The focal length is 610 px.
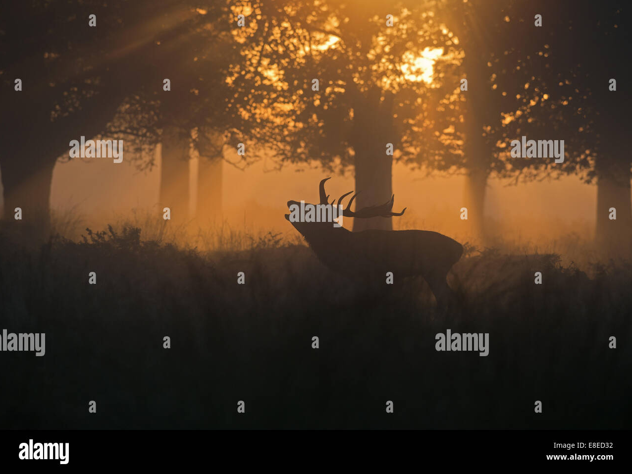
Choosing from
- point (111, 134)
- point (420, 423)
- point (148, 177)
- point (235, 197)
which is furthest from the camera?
point (148, 177)

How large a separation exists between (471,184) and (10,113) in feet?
56.1

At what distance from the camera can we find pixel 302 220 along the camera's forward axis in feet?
31.9

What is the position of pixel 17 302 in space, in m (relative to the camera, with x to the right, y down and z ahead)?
(-3.87, 0.85, 7.92)

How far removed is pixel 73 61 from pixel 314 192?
1856 cm

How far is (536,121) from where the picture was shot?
1667cm

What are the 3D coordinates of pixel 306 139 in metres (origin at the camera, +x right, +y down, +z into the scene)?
(-0.30, -3.15, 19.83)

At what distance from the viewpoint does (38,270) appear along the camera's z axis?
978cm

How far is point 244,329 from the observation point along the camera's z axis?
6402 millimetres

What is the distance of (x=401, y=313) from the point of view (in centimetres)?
675

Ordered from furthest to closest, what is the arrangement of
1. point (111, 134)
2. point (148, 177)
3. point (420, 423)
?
1. point (148, 177)
2. point (111, 134)
3. point (420, 423)

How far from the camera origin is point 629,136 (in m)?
16.4

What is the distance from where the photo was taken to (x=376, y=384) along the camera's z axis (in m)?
5.88

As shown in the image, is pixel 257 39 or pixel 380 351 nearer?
pixel 380 351

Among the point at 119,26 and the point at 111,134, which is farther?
the point at 111,134

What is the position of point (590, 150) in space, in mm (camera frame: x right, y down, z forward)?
(7762, -2435, 17266)

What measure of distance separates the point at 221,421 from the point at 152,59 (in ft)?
45.0

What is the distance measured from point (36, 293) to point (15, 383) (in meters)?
2.08

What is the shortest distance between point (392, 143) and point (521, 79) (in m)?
4.42

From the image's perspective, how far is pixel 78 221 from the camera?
18.5 metres

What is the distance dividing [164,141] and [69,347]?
16.9 meters

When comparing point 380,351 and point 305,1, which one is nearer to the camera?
point 380,351

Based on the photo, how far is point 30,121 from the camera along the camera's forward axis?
57.5 ft
